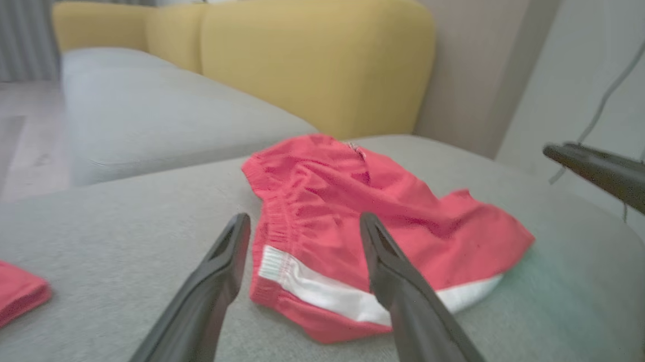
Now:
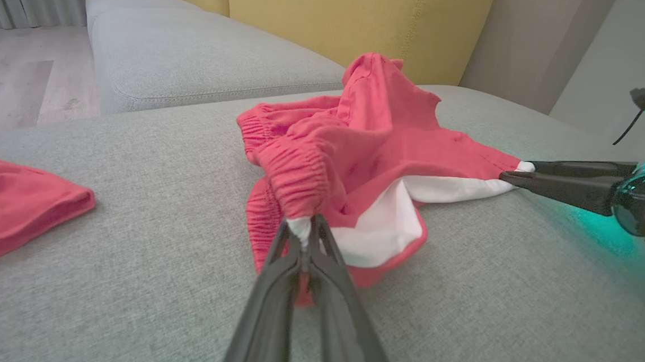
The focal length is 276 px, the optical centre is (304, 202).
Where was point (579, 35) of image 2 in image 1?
[511, 85]
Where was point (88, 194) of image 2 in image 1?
[44, 287]
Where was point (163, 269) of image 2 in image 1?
[108, 358]
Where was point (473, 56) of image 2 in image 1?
[422, 106]
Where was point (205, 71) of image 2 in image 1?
[172, 135]
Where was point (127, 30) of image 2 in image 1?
[100, 94]
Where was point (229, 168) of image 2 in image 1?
[180, 246]
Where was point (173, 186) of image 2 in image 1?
[125, 269]
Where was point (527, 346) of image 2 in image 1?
out of view
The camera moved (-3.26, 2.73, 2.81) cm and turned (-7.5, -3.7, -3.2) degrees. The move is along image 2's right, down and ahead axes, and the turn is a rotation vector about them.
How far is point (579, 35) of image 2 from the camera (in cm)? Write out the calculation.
In image 1: (511, 85)
Lens distortion: too large to triangulate
Estimated depth ≈ 64.4 cm
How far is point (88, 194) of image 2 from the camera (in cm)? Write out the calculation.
In image 1: (44, 287)
Lens distortion: too large to triangulate
Estimated depth ≈ 16.2 cm
